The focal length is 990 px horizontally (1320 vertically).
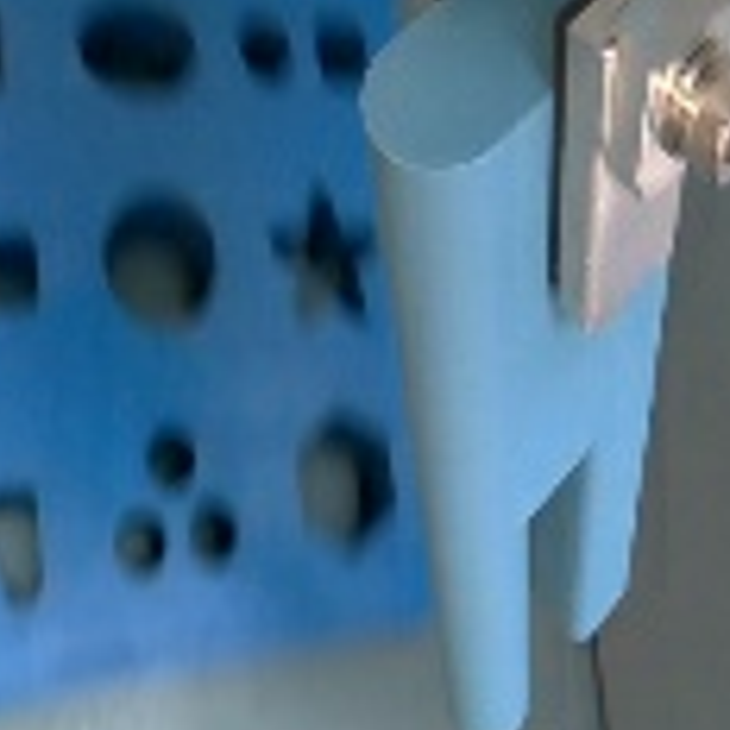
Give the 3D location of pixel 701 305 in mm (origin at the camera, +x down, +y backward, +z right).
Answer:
(-21, -449, 159)

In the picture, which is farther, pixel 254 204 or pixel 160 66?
pixel 160 66

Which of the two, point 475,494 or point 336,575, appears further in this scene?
point 336,575

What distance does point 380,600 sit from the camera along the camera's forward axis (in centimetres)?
39.7

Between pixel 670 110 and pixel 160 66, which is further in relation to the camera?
pixel 160 66

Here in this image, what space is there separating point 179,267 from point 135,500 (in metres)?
0.091

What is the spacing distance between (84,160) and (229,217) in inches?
2.19

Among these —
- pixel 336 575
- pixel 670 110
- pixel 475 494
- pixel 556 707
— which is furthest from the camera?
pixel 556 707

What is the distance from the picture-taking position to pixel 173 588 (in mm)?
376

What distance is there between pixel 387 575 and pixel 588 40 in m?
0.302

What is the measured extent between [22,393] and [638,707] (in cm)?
28.9

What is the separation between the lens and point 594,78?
0.371ft

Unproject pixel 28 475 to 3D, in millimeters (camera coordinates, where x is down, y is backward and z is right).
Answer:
(30, -368, -119)

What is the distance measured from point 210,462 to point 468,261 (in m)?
0.273

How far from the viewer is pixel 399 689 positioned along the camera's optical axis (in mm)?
445

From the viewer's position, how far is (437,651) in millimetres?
452

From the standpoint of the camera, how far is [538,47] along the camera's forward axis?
4.82 inches

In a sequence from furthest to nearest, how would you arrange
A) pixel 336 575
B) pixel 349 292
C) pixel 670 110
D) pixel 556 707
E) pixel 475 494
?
pixel 556 707 > pixel 349 292 > pixel 336 575 > pixel 475 494 > pixel 670 110

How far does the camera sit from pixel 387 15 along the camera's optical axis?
1.445 feet

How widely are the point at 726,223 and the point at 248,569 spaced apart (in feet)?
0.811

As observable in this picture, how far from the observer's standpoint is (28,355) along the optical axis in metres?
0.375

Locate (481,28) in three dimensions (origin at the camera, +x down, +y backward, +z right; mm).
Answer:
(-32, -126, 15)

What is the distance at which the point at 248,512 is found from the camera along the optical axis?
0.388 meters
